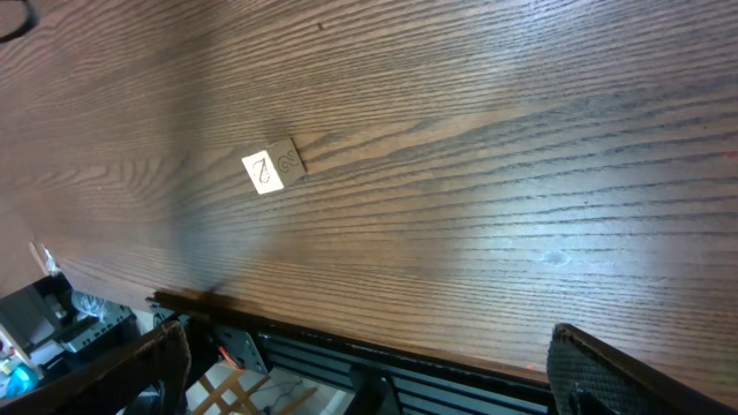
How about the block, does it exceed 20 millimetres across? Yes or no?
Yes.
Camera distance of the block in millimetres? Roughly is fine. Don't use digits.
Two hundred sixty-nine millimetres.
